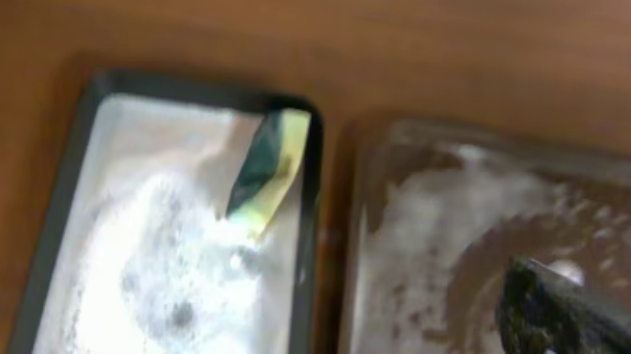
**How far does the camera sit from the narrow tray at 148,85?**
437mm

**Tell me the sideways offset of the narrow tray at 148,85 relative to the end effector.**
left by 72mm

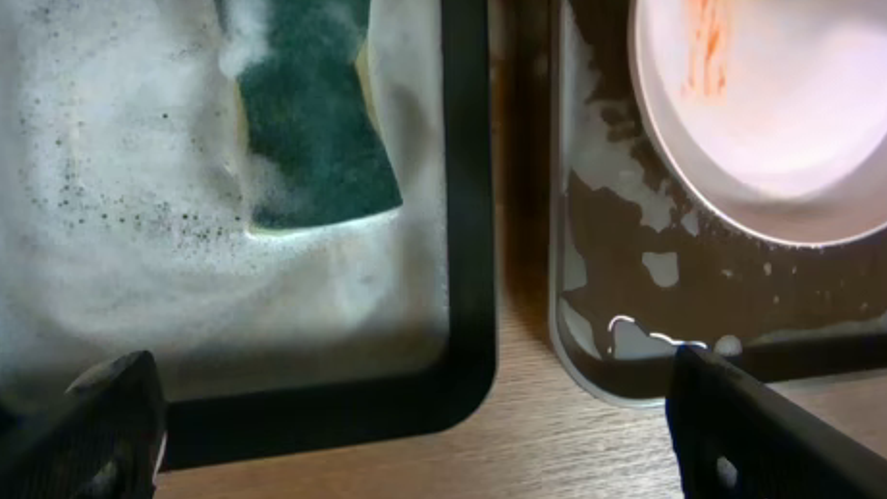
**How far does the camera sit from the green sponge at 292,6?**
205mm

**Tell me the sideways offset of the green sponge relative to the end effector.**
left by 42mm

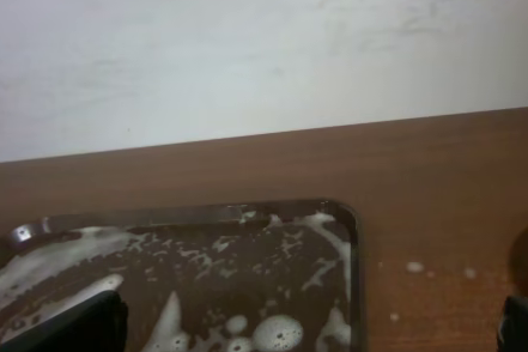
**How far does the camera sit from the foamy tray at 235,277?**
349mm

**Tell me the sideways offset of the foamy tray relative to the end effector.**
left by 69mm

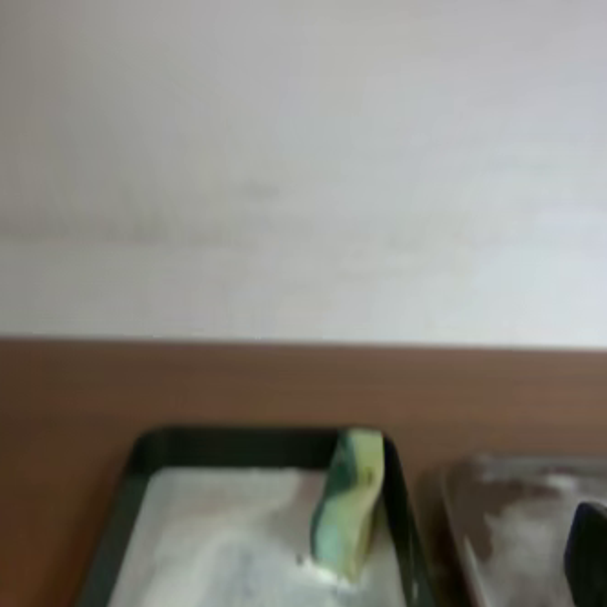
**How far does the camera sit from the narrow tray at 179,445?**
443mm

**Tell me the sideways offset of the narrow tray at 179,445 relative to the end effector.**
left by 76mm

